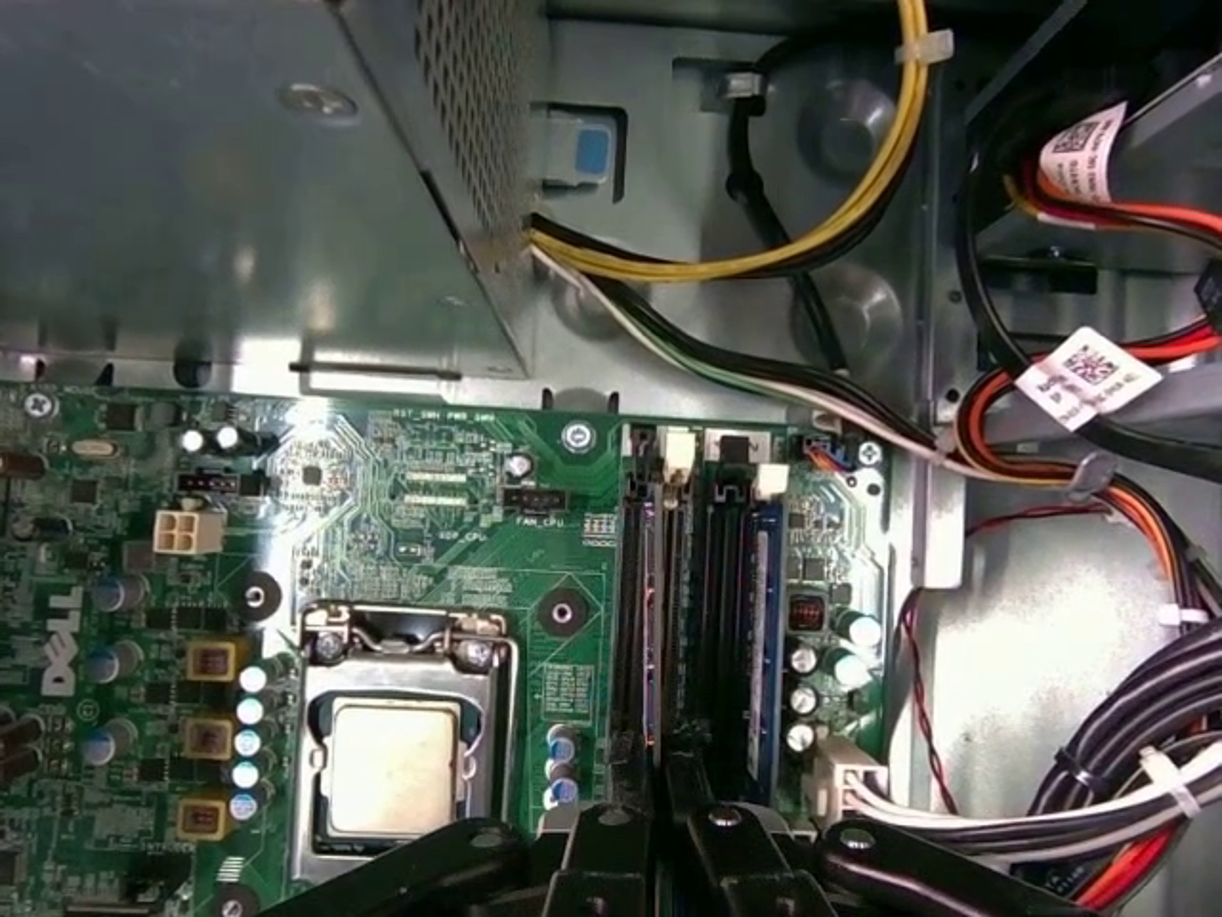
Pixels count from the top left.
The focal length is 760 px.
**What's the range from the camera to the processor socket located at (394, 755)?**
Roughly 17.8 cm.

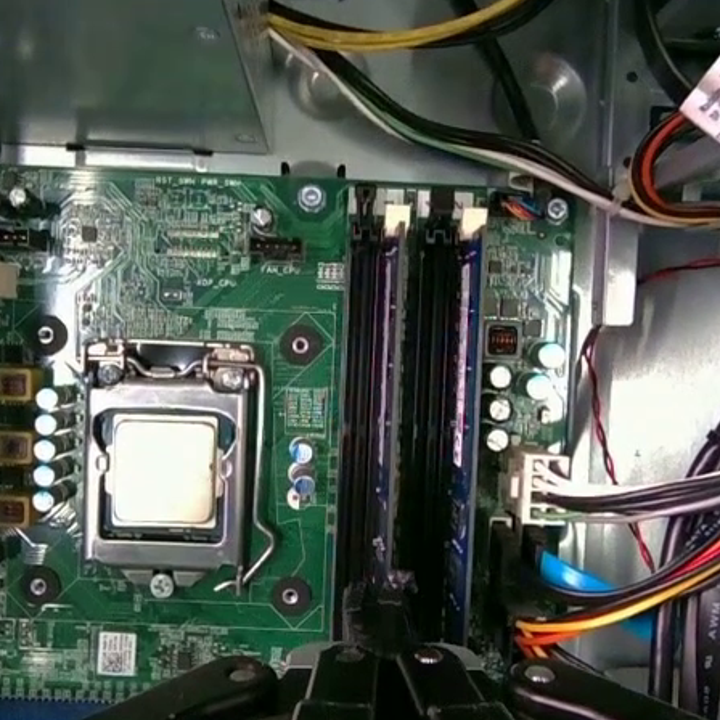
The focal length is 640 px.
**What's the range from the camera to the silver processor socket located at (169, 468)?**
Roughly 18.4 cm.

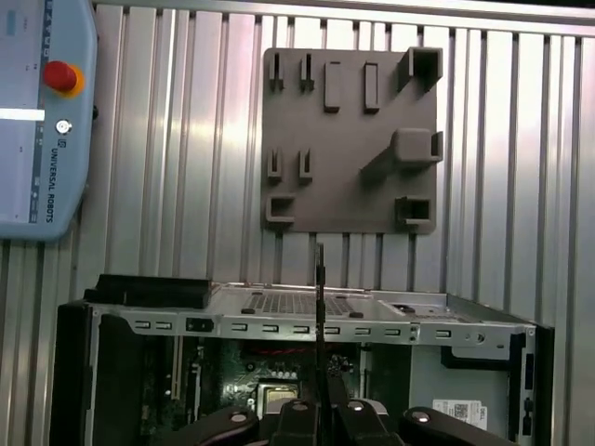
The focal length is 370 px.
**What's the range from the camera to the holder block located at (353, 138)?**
Roughly 43.3 cm.

